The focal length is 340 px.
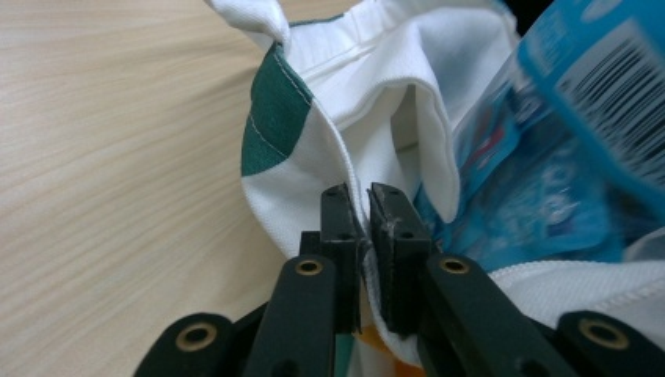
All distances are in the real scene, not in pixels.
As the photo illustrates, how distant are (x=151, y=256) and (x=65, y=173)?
73 mm

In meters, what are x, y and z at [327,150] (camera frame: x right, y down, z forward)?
(-0.002, -0.015, 0.132)

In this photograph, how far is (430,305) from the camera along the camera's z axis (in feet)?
0.22

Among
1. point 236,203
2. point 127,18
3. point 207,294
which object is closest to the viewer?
point 207,294

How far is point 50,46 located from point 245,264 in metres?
0.22

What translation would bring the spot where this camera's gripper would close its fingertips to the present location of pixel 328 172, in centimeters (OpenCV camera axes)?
(-1.1, -1.4, 2.8)

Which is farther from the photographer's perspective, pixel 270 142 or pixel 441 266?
pixel 270 142

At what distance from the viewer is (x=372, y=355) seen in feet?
0.58

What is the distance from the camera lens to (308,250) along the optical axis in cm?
8.6

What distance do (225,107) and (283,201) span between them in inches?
5.71

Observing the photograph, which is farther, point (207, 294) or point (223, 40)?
point (223, 40)

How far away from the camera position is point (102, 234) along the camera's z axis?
0.18 metres

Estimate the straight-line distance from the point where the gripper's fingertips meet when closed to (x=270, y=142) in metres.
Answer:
0.06

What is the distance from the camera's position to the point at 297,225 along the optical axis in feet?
0.50

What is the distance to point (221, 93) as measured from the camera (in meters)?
0.28

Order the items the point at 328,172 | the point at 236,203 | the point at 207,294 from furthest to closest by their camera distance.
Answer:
the point at 236,203
the point at 207,294
the point at 328,172

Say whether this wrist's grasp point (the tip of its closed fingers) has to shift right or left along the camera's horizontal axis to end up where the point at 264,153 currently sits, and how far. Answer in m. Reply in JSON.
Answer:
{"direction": "left", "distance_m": 0.041}

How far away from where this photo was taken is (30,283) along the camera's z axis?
15.8 centimetres

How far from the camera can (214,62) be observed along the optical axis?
29.7 cm

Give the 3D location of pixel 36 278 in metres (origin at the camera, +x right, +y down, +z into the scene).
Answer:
(-0.140, 0.042, 0.159)

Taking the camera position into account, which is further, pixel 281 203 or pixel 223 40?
pixel 223 40

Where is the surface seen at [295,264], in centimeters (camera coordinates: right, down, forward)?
(-0.8, 1.6, 7.2)

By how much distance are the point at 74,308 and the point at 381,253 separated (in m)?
0.16

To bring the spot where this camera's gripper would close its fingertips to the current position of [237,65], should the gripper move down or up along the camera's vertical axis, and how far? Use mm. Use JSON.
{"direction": "up", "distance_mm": 118}

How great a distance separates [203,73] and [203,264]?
173mm

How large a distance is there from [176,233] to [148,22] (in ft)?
0.72

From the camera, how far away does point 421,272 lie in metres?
0.07
